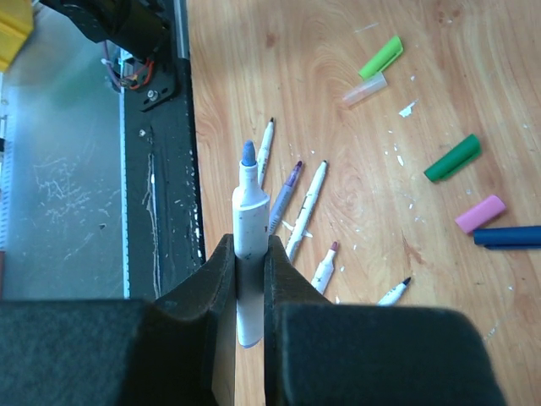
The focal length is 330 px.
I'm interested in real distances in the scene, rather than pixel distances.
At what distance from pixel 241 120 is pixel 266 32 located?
4.02 inches

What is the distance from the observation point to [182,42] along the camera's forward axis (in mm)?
435

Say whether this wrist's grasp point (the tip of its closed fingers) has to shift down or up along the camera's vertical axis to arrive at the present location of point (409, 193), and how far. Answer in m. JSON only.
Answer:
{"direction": "up", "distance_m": 0.026}

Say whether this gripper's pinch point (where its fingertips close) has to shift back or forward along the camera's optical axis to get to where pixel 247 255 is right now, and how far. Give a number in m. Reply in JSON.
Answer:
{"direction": "back", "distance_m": 0.031}

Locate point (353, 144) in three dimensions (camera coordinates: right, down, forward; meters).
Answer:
(0.075, -0.049, 0.287)

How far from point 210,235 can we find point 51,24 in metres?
0.63

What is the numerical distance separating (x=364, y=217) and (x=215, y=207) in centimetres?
16.2

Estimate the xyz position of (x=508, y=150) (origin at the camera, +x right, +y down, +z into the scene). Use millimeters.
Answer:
(168, -36, 228)

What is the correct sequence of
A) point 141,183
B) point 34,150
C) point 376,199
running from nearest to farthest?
point 376,199 < point 141,183 < point 34,150

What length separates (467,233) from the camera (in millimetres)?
225

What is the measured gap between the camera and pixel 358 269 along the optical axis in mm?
267

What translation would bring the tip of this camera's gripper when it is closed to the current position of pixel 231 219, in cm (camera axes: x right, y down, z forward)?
(-3.2, 0.0, 19.4)

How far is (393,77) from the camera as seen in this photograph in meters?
0.28

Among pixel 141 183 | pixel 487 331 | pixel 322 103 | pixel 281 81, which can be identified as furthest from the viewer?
pixel 141 183

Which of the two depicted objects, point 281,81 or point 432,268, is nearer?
point 432,268

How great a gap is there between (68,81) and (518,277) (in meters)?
0.69

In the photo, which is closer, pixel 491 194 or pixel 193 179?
pixel 491 194

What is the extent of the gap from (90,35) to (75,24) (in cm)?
2.0

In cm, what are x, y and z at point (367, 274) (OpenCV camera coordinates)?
(8.0, 5.9, 26.3)

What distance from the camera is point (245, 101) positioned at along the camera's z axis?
1.180 ft

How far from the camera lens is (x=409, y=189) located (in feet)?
0.84

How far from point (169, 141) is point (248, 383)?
0.941 feet

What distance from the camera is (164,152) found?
413mm

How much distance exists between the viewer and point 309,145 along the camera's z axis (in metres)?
0.31

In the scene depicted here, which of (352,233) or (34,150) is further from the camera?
(34,150)

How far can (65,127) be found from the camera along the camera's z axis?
1.820 feet

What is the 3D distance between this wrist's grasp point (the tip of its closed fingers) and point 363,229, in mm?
148
